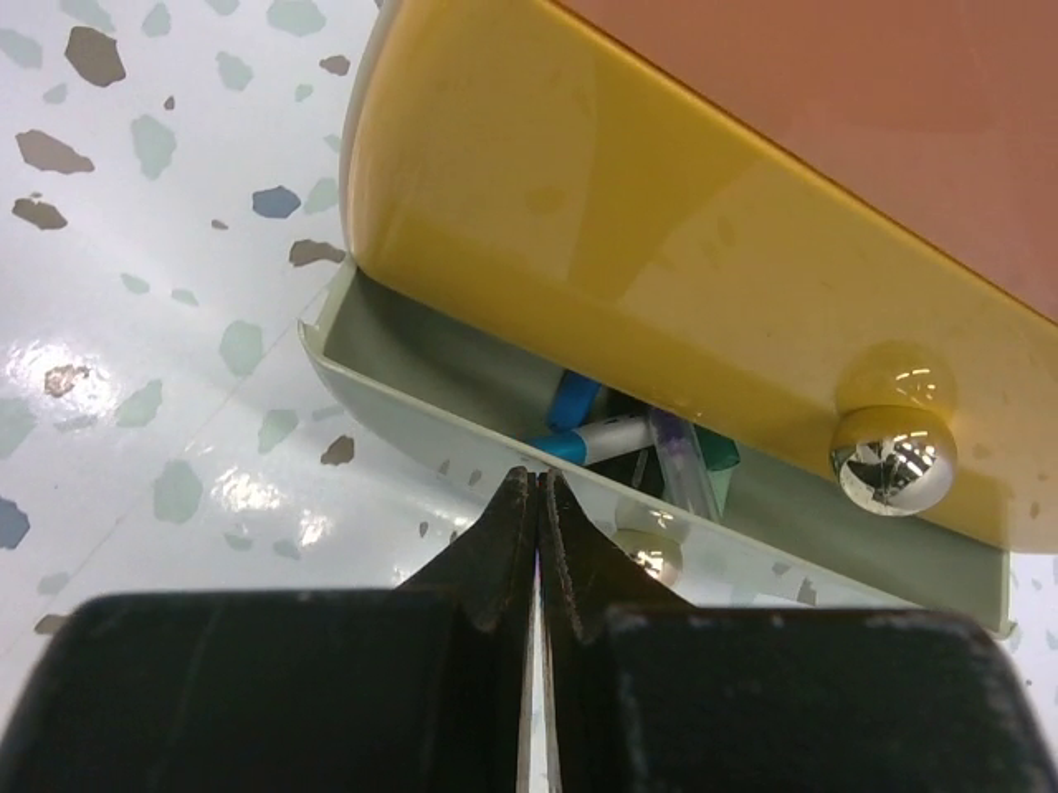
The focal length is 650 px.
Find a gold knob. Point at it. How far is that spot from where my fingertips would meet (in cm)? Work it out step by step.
Where the fingertips would meet: pixel (536, 485), depth: about 14.9 cm
Gold knob: pixel (895, 455), depth: about 13.9 cm
Forward = object depth - fingertip depth = 13.9 - 14.9 = -1.0 cm
Right of the fingertips: about 7.7 cm
Down from the fingertips: about -0.8 cm
Distance = sqrt(forward^2 + right^2 + down^2) = sqrt((-1.0)^2 + 7.7^2 + (-0.8)^2) = 7.8 cm
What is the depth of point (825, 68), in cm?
8.5
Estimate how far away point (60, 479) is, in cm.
18.6
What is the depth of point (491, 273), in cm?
12.9
